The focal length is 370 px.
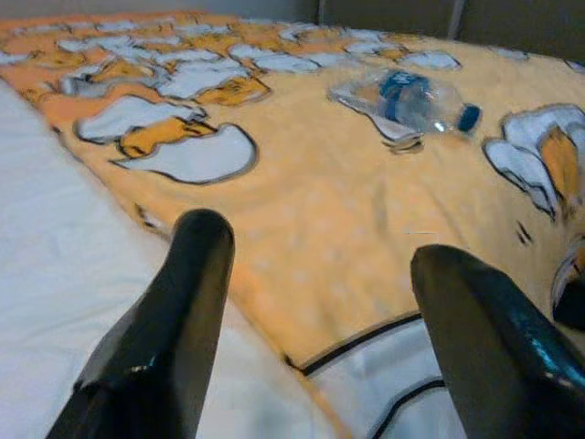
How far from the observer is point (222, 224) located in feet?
0.332

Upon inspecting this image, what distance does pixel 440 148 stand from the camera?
0.392 metres

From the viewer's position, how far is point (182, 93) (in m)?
0.533

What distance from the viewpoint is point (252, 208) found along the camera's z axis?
0.963 feet

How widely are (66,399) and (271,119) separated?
35.0cm

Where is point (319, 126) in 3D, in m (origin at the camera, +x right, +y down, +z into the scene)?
(0.027, -0.108, 0.432)

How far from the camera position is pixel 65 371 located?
0.190m

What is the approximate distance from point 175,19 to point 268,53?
0.555 meters

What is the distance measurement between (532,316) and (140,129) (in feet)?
1.426

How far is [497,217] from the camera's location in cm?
33.8

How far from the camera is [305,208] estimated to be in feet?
0.972

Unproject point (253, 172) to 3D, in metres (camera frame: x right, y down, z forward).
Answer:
(-0.038, -0.043, 0.339)

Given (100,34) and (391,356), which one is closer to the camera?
(391,356)

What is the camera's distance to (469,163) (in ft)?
1.237

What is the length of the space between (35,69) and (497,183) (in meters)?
0.738

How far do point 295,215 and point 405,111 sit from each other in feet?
0.739

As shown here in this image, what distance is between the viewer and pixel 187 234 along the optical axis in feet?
0.299

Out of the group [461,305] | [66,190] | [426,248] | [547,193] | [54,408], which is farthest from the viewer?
[547,193]

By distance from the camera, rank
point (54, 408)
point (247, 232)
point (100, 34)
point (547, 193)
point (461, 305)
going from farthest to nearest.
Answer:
point (100, 34) > point (547, 193) > point (247, 232) > point (54, 408) > point (461, 305)

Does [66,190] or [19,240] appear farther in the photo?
[66,190]

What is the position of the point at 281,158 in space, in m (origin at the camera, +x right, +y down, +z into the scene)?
(-0.013, -0.059, 0.361)

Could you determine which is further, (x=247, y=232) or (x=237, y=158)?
(x=237, y=158)

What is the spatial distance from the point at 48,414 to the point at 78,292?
0.257 feet
